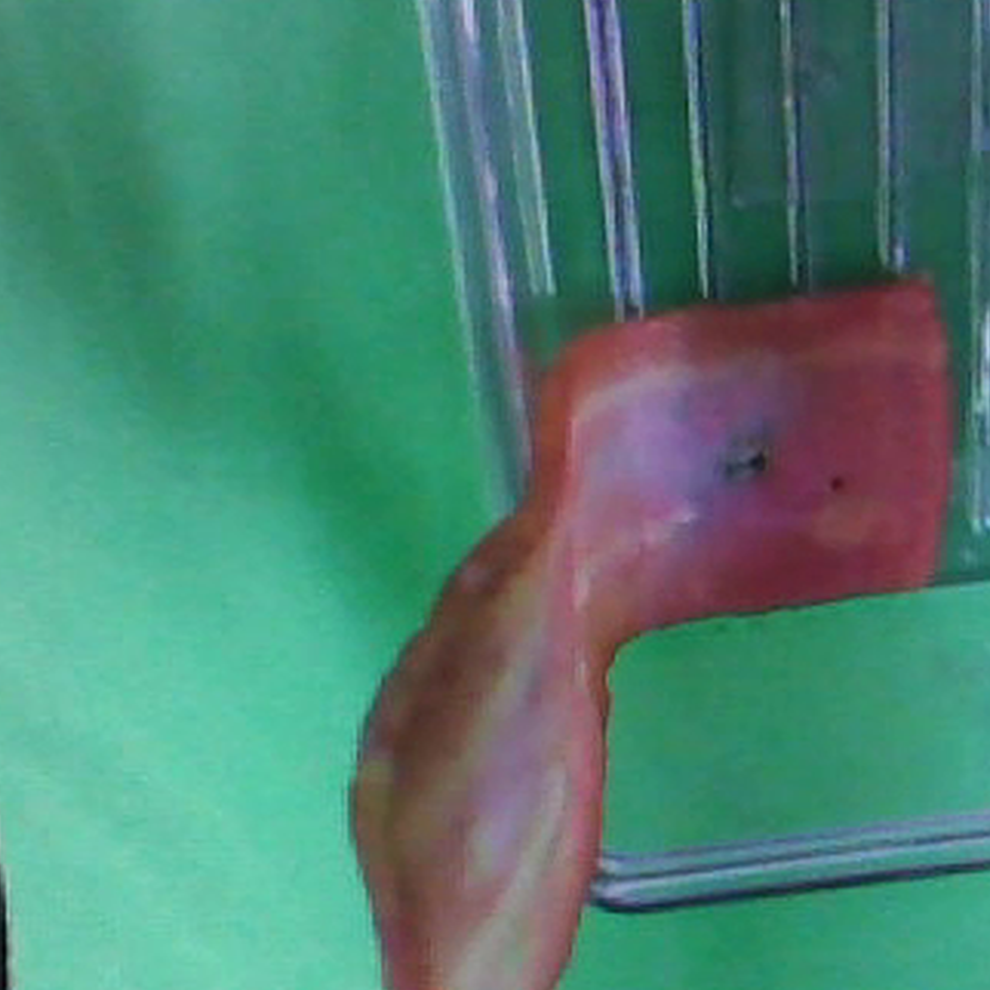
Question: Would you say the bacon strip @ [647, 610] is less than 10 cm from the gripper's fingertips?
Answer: Yes.

